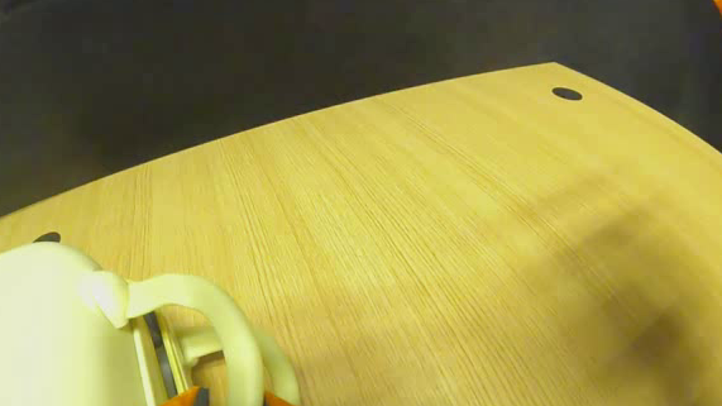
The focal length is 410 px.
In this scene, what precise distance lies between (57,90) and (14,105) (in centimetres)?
5.8

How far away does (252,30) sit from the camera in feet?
1.493

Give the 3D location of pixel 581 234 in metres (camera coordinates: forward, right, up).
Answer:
(0.367, 0.227, -0.029)

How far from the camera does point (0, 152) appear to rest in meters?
0.351

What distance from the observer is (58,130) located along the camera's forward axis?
390 mm

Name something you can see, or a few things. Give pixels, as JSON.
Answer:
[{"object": "desk", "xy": [500, 275]}]

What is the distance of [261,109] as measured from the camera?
53.6 cm

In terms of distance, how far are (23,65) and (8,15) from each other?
0.238 feet

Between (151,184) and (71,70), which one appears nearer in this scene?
(71,70)

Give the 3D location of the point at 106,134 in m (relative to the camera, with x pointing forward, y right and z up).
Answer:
(0.435, -0.315, 0.107)

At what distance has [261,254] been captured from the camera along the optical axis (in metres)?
0.388

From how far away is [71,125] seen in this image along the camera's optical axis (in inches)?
15.62

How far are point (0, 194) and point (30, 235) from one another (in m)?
0.084

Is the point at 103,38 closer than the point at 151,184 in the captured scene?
Yes

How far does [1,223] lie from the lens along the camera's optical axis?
16.49 inches

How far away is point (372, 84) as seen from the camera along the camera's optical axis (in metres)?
0.595

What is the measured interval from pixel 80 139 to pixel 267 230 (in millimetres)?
283

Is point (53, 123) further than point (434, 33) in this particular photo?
No
